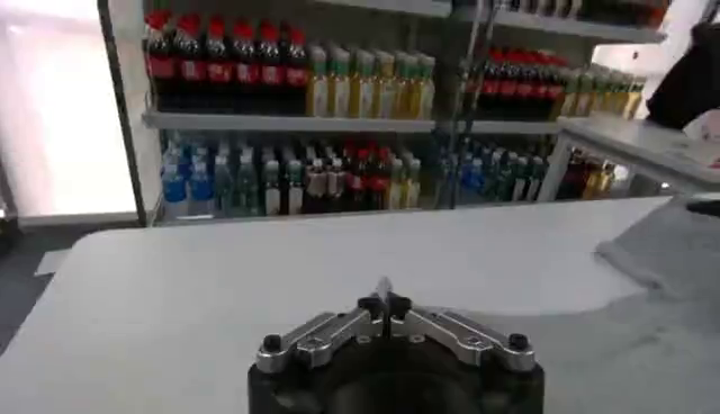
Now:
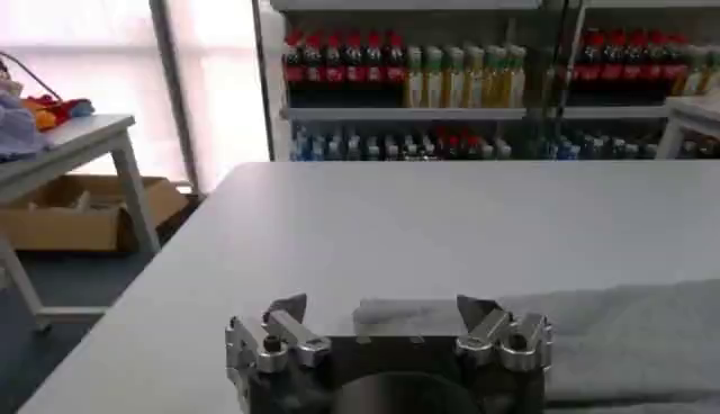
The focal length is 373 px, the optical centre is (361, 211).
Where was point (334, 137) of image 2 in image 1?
[220, 150]
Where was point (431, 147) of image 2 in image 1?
[338, 162]
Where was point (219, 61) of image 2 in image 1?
[40, 37]
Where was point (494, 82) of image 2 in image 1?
[403, 92]
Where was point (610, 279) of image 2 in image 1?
out of view
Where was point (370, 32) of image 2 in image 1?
[261, 22]
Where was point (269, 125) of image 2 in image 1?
[128, 136]
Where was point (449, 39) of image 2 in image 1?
[351, 40]
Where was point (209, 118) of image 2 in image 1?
[30, 116]
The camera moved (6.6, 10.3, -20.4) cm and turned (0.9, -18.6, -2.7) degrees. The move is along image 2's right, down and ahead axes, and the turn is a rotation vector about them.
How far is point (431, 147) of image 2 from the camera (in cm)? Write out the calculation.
Same point in image 1: (338, 162)
Lens distortion: small
Without the rotation = (338, 162) rotated by (-0.9, 18.6, 2.7) degrees = (464, 168)
Disparity in x = 464 - 431 = 33 px
Pixels from centre = 464 - 361 = 103 px
Depth = (focal length * move right - pixels from centre * move ahead) / disparity = (373 * 6.6 - 103 * (-20.4)) / 33 = (2461.8 - (-2101.2)) / 33 = 4563 / 33 = 138.3 cm
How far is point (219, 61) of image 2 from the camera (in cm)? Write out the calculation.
Same point in image 1: (40, 37)
Lens distortion: small
Without the rotation = (40, 37) rotated by (-0.9, 18.6, 2.7) degrees = (217, 65)
Disparity in y = 65 - 61 = 4 px, too small to triangulate
Estimated depth ~ 185.7 cm
